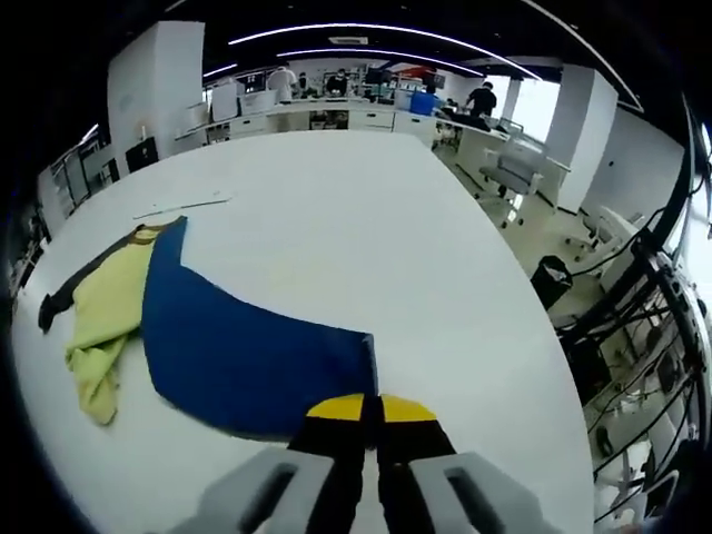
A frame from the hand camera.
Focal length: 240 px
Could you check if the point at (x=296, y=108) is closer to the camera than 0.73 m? no
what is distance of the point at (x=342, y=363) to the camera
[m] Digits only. 0.16
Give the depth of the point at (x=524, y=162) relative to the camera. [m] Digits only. 1.67
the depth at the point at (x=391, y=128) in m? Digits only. 1.79
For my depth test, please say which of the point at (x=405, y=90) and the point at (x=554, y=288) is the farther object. point at (x=405, y=90)
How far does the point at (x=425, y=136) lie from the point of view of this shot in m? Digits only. 1.84
